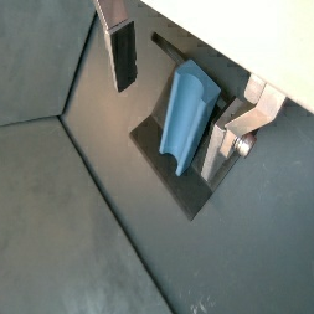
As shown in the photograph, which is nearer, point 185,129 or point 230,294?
point 185,129

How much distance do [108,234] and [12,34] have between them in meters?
0.303

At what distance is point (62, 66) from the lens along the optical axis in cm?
35.3

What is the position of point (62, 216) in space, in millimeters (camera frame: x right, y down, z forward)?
(-164, 78, 333)

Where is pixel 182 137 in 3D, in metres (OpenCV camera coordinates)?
(0.030, -0.017, 0.222)

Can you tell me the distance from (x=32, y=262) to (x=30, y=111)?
22.0 centimetres

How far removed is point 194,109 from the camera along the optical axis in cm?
18.9

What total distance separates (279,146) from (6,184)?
0.437 metres

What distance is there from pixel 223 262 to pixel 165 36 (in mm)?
240

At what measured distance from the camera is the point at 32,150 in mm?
375

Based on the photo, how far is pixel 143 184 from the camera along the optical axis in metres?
0.308

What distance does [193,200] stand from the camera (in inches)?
9.37

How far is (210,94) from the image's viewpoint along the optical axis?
0.168 m

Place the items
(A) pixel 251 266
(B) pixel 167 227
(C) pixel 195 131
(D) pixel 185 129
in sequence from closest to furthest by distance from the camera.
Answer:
(C) pixel 195 131 < (D) pixel 185 129 < (A) pixel 251 266 < (B) pixel 167 227

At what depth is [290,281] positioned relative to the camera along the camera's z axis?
8.44 inches

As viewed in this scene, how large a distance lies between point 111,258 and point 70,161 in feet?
0.523

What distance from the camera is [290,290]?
0.216 metres

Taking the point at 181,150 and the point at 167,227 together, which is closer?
the point at 181,150

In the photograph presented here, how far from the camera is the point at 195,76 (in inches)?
6.89

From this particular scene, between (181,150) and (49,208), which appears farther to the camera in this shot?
(49,208)

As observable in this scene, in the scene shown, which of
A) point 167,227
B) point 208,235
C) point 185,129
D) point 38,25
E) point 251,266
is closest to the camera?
point 185,129

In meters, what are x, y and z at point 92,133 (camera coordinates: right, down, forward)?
(-0.120, -0.033, 0.358)

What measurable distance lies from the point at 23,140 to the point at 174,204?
318 millimetres
